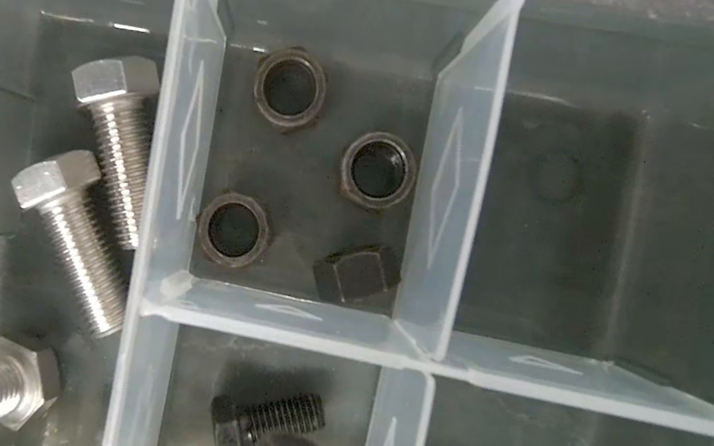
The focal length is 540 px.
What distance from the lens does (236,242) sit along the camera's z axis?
158 millimetres

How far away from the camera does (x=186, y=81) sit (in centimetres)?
11.6

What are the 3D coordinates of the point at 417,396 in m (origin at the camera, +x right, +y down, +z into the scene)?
(0.011, 0.034, 0.117)

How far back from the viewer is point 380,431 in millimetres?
149

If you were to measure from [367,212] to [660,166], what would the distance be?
0.259 ft

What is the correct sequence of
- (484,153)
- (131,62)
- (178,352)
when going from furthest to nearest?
(178,352), (131,62), (484,153)

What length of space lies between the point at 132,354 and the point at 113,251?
5.0 centimetres

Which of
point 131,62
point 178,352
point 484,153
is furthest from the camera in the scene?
point 178,352

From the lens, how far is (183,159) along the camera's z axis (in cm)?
12.4

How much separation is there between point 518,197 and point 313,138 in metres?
0.061

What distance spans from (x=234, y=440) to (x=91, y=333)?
5.4cm

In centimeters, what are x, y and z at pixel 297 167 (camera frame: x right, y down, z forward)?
(-1.9, -1.5, 16.2)

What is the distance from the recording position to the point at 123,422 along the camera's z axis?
0.361ft

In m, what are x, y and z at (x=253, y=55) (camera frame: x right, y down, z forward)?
(-0.031, -0.046, 0.157)

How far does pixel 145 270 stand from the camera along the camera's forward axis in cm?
10.5

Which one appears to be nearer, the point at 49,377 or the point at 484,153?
the point at 484,153

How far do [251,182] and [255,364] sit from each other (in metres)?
0.052

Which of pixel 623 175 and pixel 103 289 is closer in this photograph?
pixel 103 289

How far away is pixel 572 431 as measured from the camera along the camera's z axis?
0.568ft

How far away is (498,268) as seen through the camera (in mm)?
171

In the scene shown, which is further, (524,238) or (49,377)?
(524,238)

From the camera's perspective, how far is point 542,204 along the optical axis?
0.172m
